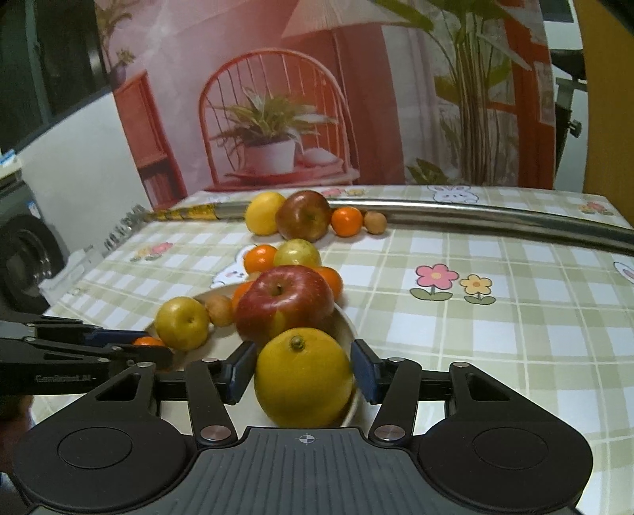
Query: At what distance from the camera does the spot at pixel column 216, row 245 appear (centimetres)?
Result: 40.8cm
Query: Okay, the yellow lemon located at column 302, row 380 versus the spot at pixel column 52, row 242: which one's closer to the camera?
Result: the yellow lemon located at column 302, row 380
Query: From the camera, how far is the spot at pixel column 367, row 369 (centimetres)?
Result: 10.4cm
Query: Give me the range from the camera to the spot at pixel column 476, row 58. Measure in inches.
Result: 16.1in
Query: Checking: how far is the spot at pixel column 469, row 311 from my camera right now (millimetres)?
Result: 215mm
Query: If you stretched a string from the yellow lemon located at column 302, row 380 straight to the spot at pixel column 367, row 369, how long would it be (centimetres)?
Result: 2.7cm
